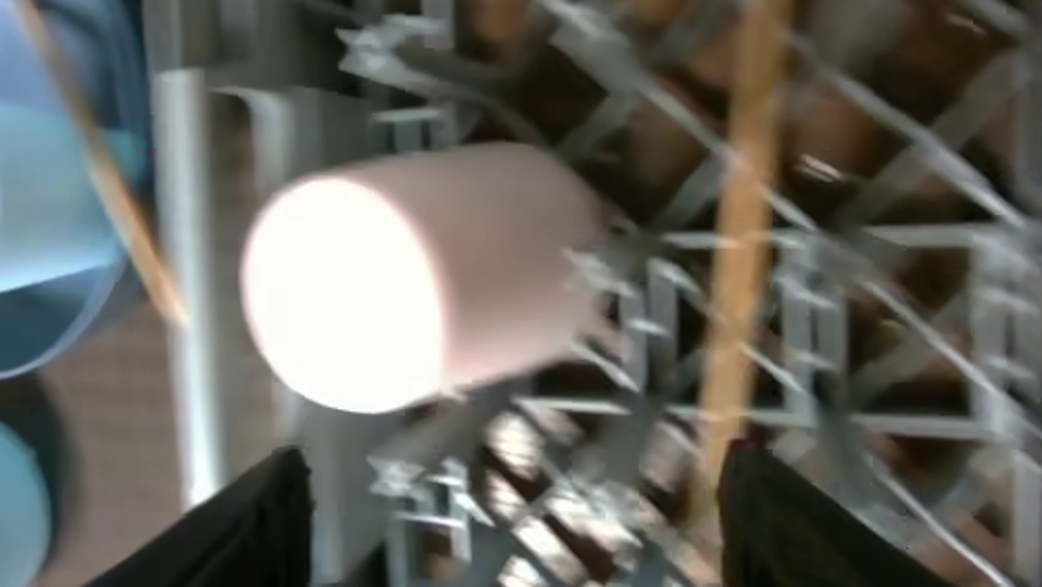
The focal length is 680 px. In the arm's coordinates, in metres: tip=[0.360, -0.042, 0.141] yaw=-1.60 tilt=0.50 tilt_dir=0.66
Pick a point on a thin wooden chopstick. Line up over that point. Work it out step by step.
Thin wooden chopstick: pixel (109, 182)
Where the gripper would land: (636, 342)
Offset right in the picture ≈ -0.184 m
Offset up in the picture ≈ 0.054 m
Picture right, in the arm's axes = (cos(yaw), sin(yaw)) = (cos(-1.60), sin(-1.60)) = (-0.029, -1.000)
Picture up, in the arm's axes = (-sin(yaw), cos(yaw)) = (1.000, -0.029)
Move = offset right × picture right + offset up × picture up = -0.184 × (-0.029, -1.000) + 0.054 × (1.000, -0.029) = (0.059, 0.182) m
Goal = tip + move = (0.360, -0.042) + (0.059, 0.182) = (0.419, 0.140) m
Length of the move = √(0.059² + 0.182²) = 0.191 m
Already lined up (within 0.02 m)? 0.191 ≥ 0.02, so no
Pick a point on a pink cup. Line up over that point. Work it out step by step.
Pink cup: pixel (414, 295)
Where the gripper would land: (636, 342)
Offset right in the picture ≈ -0.035 m
Offset up in the picture ≈ 0.024 m
Picture right, in the arm's axes = (cos(yaw), sin(yaw)) = (cos(-1.60), sin(-1.60)) = (-0.029, -1.000)
Picture up, in the arm's axes = (-sin(yaw), cos(yaw)) = (1.000, -0.029)
Move = offset right × picture right + offset up × picture up = -0.035 × (-0.029, -1.000) + 0.024 × (1.000, -0.029) = (0.025, 0.034) m
Goal = tip + move = (0.360, -0.042) + (0.025, 0.034) = (0.385, -0.008) m
Length of the move = √(0.025² + 0.034²) = 0.042 m
Already lined up (within 0.02 m)? 0.042 ≥ 0.02, so no
